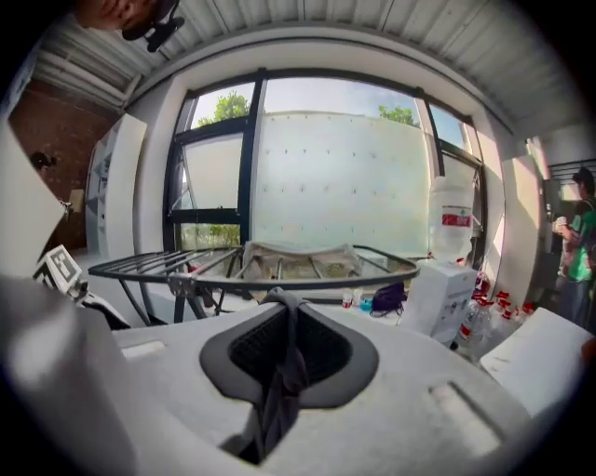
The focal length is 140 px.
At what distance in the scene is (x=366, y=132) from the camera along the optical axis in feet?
3.13

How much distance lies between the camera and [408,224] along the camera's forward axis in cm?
100.8

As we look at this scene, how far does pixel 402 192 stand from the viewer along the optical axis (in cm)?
98.5

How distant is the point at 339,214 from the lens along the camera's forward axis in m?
1.06

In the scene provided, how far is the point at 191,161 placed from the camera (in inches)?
46.96

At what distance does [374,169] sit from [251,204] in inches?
40.45

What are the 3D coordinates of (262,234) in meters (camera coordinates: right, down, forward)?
(-0.243, -0.009, 1.129)

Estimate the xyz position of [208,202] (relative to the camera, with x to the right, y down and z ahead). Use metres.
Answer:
(-0.823, -0.331, 1.248)

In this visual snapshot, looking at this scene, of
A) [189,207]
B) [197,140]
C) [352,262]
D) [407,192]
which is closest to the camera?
[352,262]

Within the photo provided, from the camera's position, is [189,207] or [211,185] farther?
[189,207]

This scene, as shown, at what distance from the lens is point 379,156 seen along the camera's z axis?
38.24 inches

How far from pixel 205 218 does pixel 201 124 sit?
1034 millimetres

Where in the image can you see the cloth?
(282,363)

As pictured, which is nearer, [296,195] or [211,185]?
[296,195]

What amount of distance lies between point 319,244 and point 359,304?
57.3 centimetres

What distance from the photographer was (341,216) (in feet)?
3.46

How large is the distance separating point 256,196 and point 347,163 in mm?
782

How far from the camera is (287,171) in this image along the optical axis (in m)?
1.06
